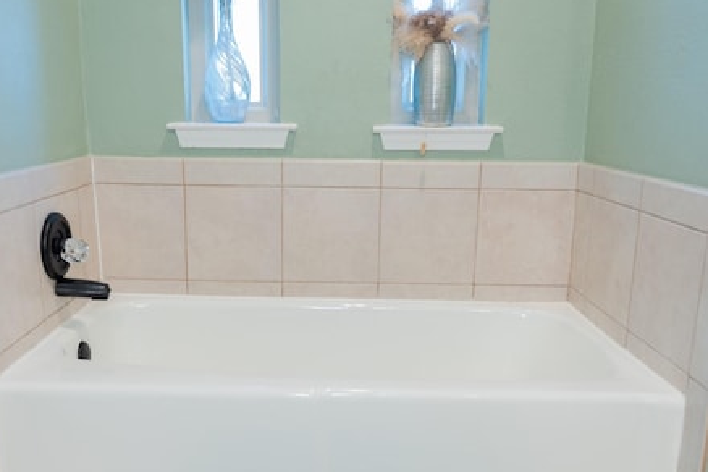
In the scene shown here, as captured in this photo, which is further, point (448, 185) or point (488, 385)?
point (448, 185)

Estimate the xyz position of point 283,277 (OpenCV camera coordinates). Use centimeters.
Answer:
(-24, 14, 215)

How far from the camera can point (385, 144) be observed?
2.07 m

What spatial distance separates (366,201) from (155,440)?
103 centimetres

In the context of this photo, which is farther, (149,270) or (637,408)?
(149,270)

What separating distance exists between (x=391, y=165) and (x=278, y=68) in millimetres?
490

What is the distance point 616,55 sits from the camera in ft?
6.23

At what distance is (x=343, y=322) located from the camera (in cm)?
211

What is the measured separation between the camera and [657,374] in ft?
5.15

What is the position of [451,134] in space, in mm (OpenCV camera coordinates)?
(314, -325, 2055)

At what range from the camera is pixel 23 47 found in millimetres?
1631

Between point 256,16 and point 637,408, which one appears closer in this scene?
point 637,408

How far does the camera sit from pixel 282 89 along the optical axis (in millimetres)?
2051

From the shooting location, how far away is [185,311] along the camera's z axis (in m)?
2.09

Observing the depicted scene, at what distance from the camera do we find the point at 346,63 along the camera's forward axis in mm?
2042

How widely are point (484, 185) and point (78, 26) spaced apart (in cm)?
142

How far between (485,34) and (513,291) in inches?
33.8

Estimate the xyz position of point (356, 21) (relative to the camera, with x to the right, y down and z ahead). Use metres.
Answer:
(0.01, -0.68, 2.02)

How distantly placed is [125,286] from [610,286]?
5.18ft

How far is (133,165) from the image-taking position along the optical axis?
2.09 metres

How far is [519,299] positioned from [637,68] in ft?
2.70
